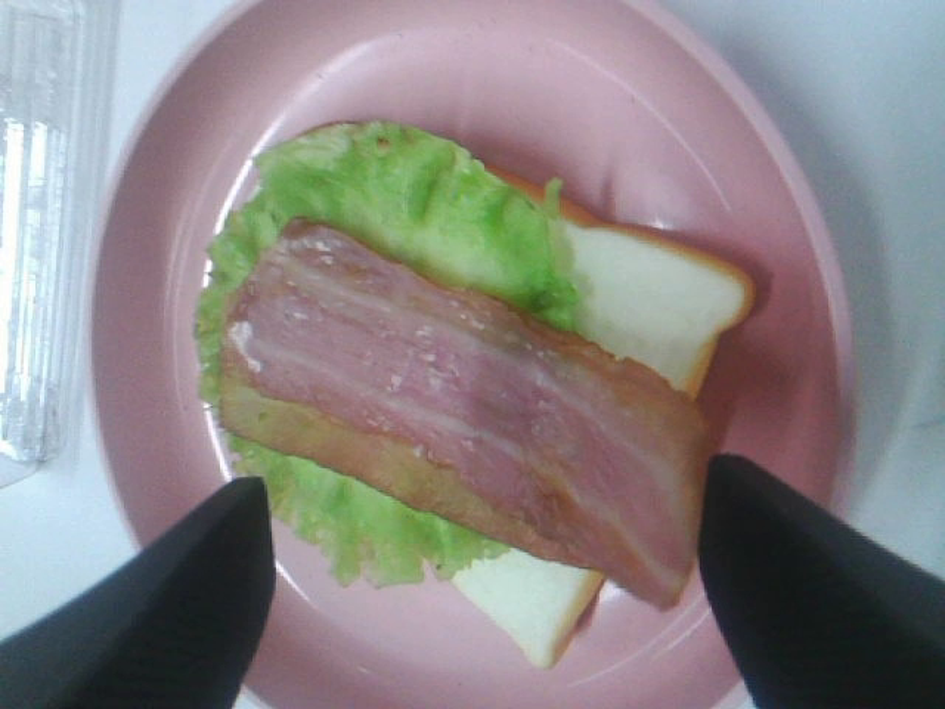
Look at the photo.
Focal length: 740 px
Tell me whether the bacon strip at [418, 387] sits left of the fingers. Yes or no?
Yes.
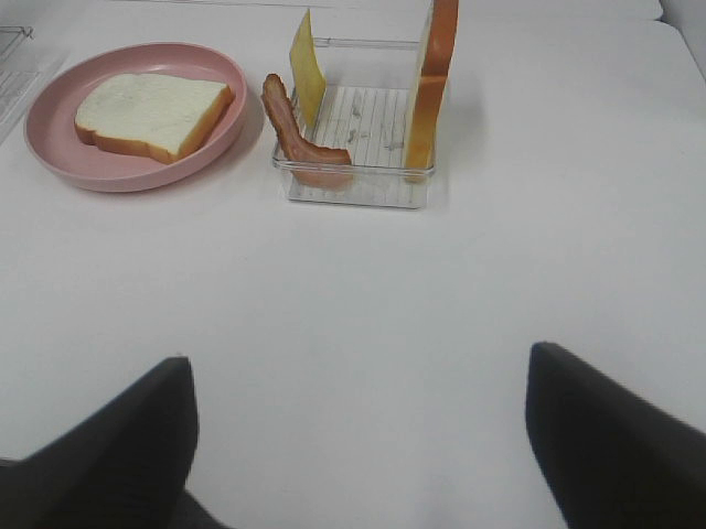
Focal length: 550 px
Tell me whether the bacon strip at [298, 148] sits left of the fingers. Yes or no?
Yes.
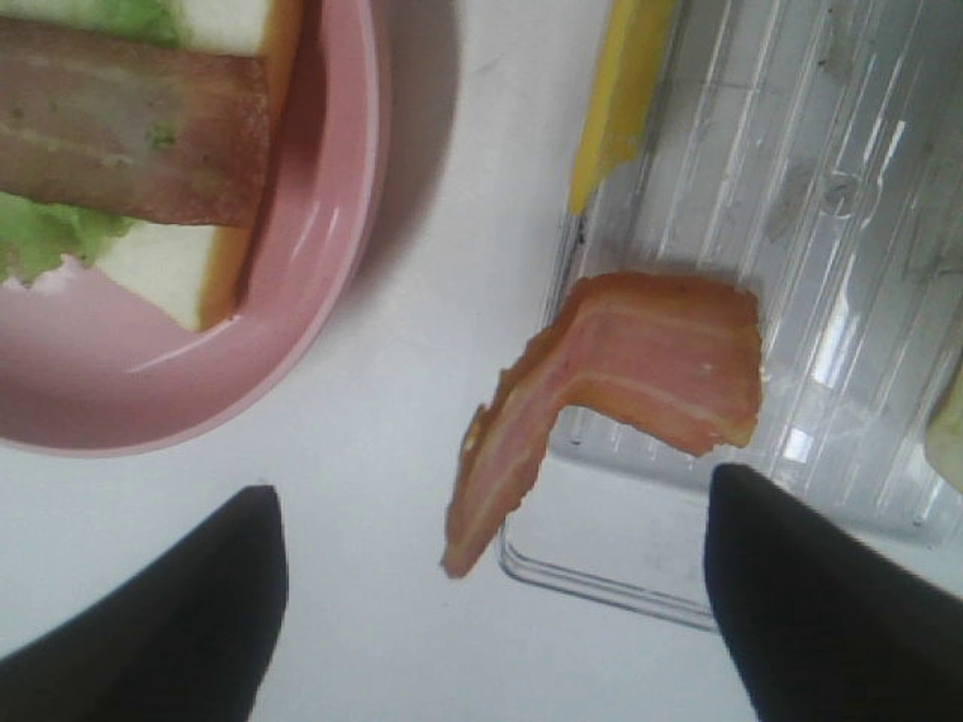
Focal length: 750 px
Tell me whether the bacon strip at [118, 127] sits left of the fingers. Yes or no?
Yes.
